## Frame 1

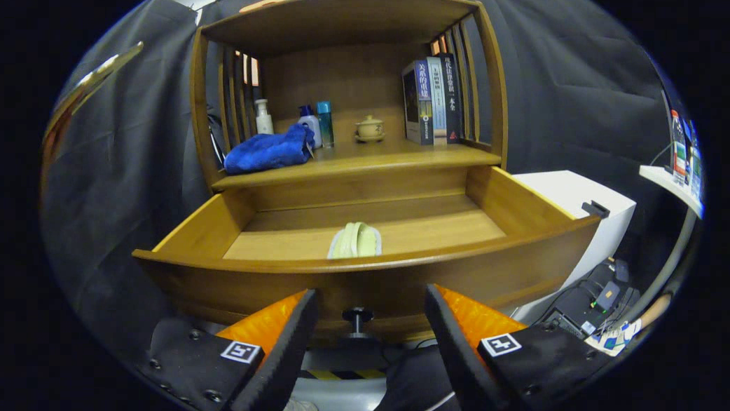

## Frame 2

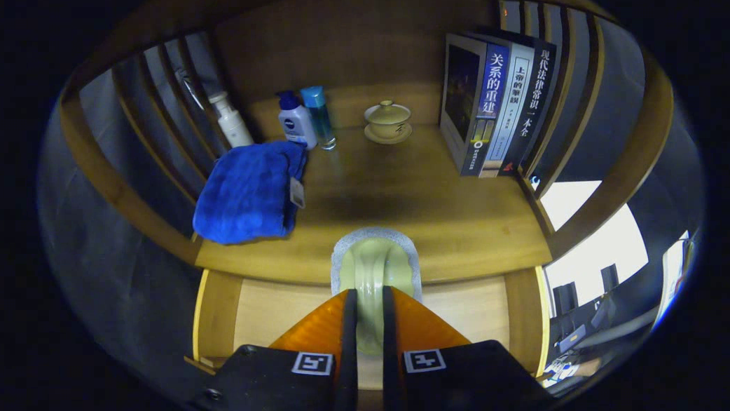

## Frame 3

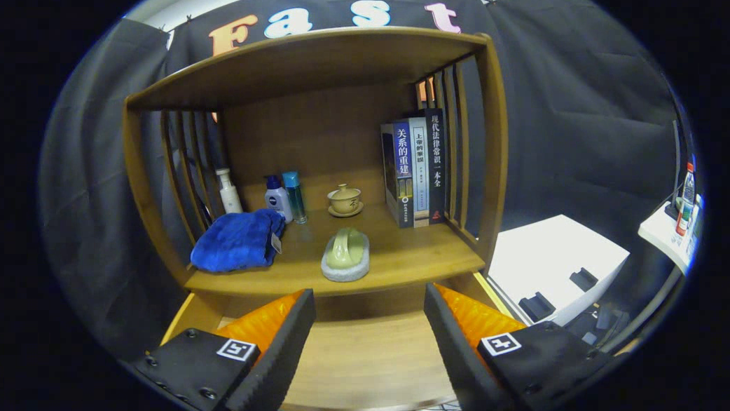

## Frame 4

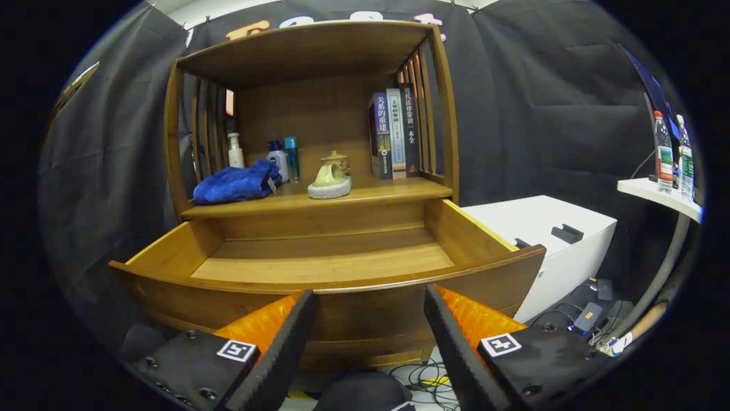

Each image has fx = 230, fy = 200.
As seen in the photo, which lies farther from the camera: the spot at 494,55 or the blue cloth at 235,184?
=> The spot at 494,55 is the farther one.
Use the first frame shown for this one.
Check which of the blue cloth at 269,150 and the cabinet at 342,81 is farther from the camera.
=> The cabinet, I'd say.
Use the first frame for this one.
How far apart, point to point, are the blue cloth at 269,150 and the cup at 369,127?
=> About 0.303 m apart.
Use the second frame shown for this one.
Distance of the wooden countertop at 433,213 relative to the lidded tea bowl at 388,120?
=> About 0.200 m.
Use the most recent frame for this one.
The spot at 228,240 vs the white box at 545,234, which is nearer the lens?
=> That would be the white box at 545,234.
